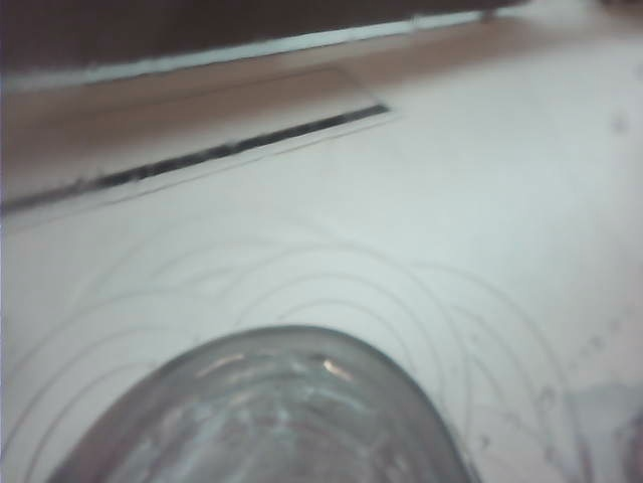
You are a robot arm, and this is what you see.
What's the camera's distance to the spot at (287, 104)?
41.4 cm
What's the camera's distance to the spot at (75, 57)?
37.1 cm
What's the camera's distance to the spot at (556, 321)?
27.7 cm
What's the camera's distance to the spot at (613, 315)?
28.7 cm
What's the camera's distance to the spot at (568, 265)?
31.4 cm
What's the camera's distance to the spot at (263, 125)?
38.4 cm
